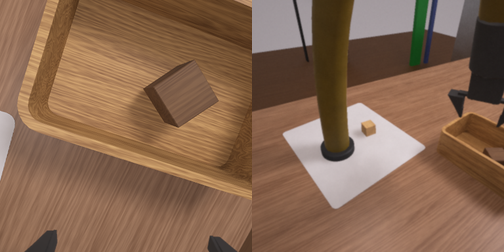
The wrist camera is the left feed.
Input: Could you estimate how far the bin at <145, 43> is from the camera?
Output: 0.233 metres
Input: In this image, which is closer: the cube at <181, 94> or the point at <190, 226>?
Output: The cube at <181, 94>
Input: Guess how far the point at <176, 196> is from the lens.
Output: 0.263 metres
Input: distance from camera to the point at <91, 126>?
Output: 0.236 metres
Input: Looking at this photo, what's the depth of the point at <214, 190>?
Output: 0.268 metres
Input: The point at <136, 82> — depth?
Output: 0.237 metres
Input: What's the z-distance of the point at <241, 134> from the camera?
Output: 0.255 metres
